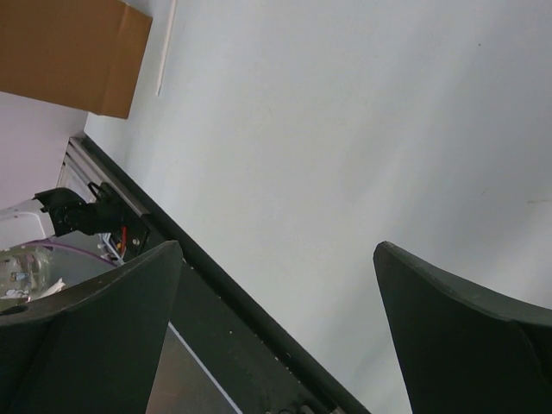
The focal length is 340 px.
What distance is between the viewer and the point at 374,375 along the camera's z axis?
403 millimetres

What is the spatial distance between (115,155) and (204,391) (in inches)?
20.18

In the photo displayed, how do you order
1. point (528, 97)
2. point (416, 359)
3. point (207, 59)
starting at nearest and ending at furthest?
1. point (416, 359)
2. point (528, 97)
3. point (207, 59)

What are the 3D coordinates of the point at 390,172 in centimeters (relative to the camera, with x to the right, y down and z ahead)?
(12.9, -4.2, 39.3)

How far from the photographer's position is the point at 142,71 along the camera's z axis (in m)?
0.675

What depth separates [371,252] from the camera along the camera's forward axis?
15.97 inches

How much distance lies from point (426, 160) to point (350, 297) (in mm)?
186

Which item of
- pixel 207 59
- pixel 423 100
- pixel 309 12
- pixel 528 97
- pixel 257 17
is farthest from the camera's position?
pixel 207 59

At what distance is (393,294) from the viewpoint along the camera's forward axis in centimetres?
12.8

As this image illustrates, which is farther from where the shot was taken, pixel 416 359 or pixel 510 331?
pixel 416 359

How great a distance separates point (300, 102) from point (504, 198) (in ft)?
0.894

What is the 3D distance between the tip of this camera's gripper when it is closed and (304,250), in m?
0.314

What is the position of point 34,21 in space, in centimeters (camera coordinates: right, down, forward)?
(-38.6, -29.5, 52.7)

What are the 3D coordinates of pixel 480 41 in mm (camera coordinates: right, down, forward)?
(206, -172, 342)

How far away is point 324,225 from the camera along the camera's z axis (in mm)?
441

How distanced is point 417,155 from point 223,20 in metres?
0.391

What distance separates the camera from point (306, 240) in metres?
0.457

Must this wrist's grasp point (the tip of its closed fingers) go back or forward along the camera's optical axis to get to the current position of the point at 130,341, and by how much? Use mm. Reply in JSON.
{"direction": "back", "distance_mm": 49}

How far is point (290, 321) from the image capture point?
471 mm

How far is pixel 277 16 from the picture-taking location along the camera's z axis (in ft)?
1.597

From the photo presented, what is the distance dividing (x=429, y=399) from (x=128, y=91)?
2.431 feet

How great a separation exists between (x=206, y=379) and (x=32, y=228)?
386 millimetres

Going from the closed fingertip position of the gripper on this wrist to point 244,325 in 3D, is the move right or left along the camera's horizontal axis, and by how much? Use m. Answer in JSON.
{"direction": "left", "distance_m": 0.053}

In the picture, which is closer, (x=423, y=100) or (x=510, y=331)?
(x=510, y=331)

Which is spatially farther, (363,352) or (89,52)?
(89,52)

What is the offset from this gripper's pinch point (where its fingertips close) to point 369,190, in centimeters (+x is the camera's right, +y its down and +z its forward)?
(10.9, -4.0, 25.8)

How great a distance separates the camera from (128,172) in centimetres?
70.2
